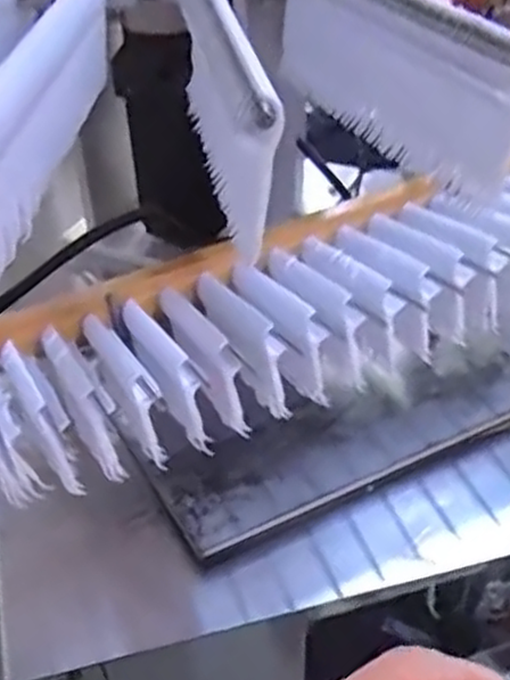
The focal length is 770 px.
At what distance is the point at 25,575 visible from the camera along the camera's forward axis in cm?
119.1

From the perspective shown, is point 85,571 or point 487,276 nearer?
point 487,276

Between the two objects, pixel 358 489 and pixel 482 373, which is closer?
pixel 358 489

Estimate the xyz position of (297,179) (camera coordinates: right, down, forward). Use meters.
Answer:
(0.042, -0.164, 0.810)

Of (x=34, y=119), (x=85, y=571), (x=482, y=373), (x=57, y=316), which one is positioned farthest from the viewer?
(x=85, y=571)

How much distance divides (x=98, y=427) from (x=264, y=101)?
22.5 cm

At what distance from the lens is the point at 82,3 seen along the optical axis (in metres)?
0.41

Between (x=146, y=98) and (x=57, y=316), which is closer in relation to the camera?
(x=57, y=316)

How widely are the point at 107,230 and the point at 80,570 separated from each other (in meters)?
0.69

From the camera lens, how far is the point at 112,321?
0.52 m

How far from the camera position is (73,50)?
0.39 meters

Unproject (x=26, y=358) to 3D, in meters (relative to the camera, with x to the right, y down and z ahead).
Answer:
(-0.145, 0.012, 0.477)

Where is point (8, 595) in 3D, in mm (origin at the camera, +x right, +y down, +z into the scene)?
(-389, 403, 1172)

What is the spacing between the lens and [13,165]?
0.32 m

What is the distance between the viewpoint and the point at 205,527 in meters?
0.50

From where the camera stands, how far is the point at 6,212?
32.2 centimetres

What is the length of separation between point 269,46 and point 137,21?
20.7 cm

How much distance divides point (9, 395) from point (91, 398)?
2.19 inches

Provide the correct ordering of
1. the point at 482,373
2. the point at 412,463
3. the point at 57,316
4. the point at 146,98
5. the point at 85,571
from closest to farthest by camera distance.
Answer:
the point at 57,316, the point at 412,463, the point at 482,373, the point at 146,98, the point at 85,571

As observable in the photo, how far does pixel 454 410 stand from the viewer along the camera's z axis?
57.9 cm

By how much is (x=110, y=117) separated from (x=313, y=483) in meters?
0.39

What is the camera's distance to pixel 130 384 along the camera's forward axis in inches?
16.93

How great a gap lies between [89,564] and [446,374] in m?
0.75
